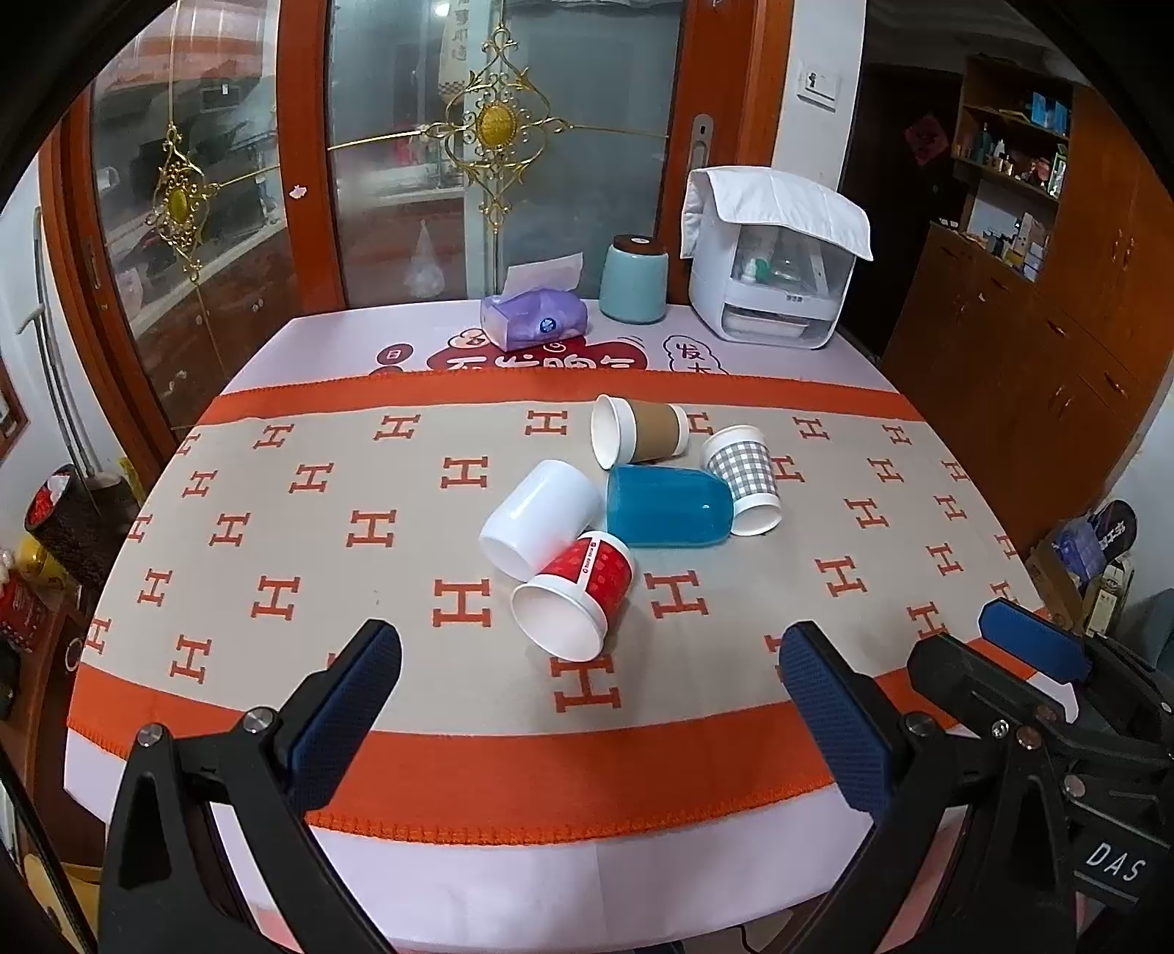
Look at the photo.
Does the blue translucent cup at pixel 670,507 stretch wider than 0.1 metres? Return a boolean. False
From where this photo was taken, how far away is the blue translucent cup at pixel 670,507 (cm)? Roughly 36 centimetres.
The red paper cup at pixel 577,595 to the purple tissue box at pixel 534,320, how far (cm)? Roughly 45 centimetres.
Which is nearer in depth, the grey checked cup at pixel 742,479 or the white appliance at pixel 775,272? The grey checked cup.
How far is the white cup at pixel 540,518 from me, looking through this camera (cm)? Roughly 34 centimetres.
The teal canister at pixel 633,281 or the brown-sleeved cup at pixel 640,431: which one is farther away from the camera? The teal canister.
